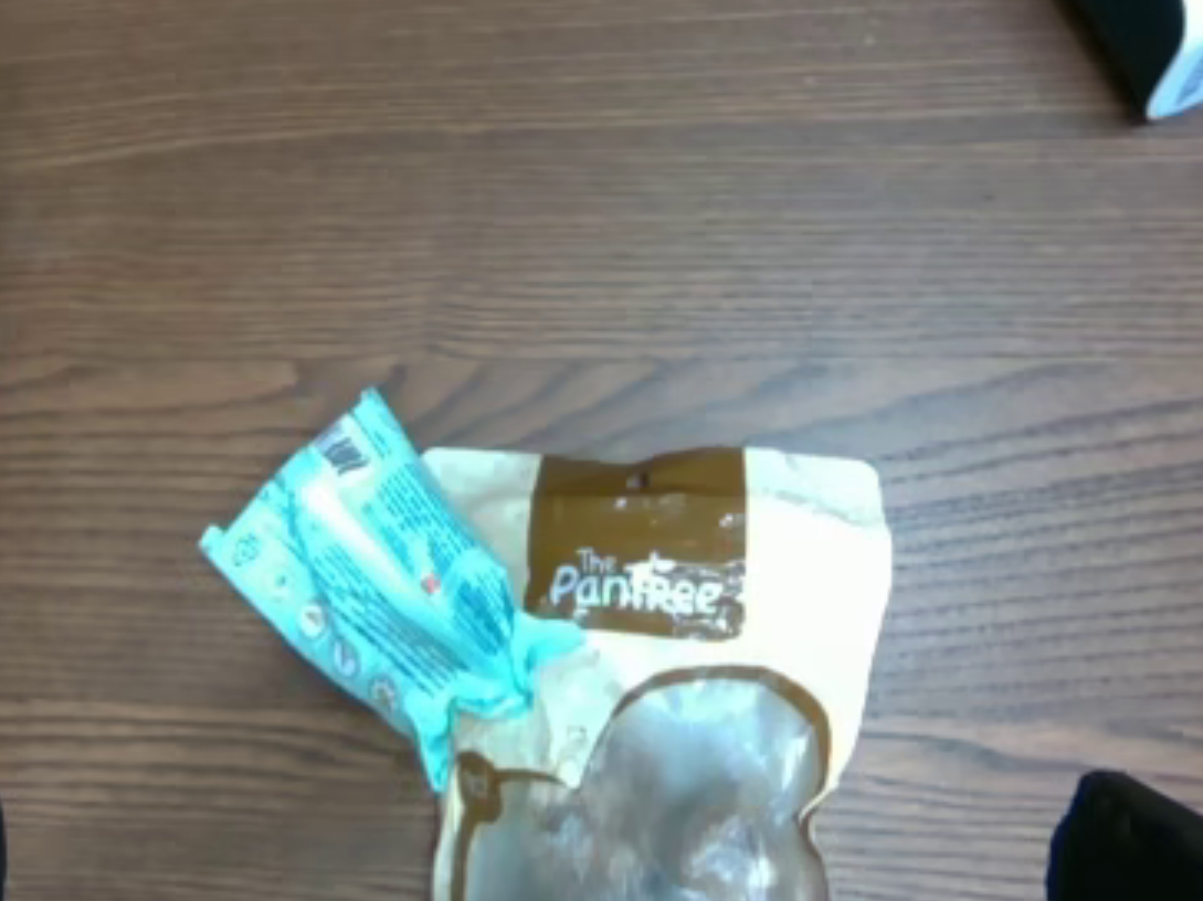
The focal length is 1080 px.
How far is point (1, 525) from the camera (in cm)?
38.8
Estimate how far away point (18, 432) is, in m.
0.39
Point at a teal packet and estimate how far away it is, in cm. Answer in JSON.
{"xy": [349, 558], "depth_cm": 33.4}
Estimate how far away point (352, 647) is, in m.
0.32
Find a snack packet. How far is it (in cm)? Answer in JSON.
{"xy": [631, 872], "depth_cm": 31.6}
